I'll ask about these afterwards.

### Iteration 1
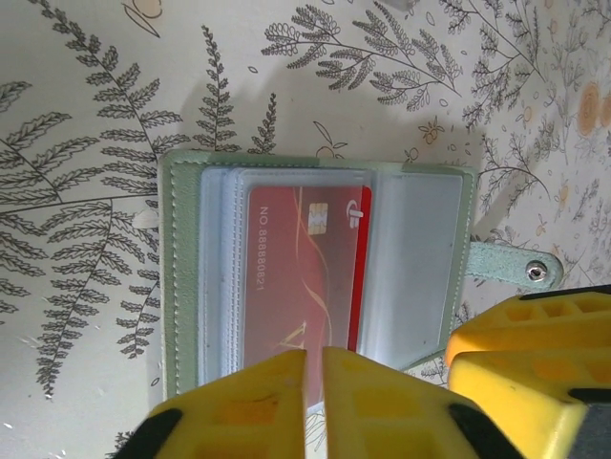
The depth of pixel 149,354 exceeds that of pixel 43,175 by 2.5 centimeters.

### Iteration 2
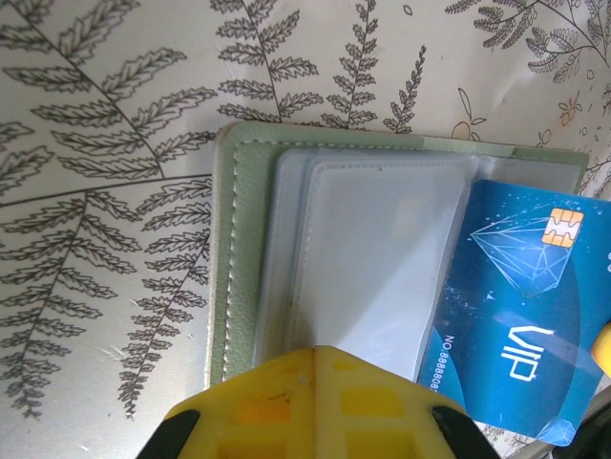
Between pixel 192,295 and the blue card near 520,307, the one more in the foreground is pixel 192,295.
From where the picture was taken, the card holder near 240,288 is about 8.3 centimeters away.
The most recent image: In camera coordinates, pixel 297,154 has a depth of 7.8 centimeters.
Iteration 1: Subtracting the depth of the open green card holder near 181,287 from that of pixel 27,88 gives -2.4 centimeters.
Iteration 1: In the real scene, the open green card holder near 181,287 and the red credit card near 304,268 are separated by 4.0 centimeters, point to point.
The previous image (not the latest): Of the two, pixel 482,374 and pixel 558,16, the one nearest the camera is pixel 482,374.
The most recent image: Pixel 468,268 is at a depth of 11.9 centimeters.
